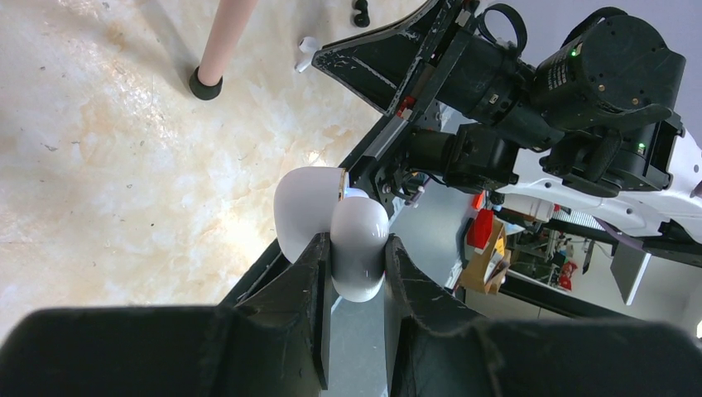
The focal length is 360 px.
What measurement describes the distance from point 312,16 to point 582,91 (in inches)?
9.01

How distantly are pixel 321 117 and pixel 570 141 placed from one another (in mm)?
226

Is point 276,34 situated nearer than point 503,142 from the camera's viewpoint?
Yes

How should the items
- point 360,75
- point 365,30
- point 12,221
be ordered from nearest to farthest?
point 12,221, point 360,75, point 365,30

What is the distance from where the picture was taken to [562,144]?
0.963ft

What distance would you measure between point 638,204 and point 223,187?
18.52 inches

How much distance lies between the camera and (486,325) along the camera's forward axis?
0.126 feet

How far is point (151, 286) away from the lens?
25.7 centimetres

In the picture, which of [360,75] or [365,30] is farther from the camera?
[365,30]

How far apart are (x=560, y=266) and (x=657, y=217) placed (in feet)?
19.739

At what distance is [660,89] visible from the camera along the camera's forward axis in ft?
0.687

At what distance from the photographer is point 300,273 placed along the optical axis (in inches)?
3.95

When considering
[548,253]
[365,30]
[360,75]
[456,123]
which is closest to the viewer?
[360,75]

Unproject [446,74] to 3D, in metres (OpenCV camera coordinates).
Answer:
(0.065, -0.090, 0.258)

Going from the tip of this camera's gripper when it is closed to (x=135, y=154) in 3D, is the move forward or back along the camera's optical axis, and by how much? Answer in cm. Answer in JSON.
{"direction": "forward", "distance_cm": 7.7}

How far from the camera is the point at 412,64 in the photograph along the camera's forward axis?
26.6cm

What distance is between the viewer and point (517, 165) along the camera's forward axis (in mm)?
443

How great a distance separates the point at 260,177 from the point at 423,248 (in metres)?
0.451

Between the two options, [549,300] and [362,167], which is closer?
[362,167]

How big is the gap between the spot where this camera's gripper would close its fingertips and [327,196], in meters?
0.025

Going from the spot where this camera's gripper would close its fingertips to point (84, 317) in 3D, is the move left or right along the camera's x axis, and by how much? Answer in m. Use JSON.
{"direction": "left", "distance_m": 0.026}

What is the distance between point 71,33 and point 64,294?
14.9 cm

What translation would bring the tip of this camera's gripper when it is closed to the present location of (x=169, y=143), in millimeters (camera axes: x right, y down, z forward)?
(-128, -57, 93)

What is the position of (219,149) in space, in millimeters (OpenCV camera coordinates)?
(-106, -38, 276)

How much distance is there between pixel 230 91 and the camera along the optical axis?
27.1 centimetres

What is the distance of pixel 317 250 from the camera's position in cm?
12.2

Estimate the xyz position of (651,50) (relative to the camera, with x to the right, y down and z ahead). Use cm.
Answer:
(17.4, -8.7, 20.9)
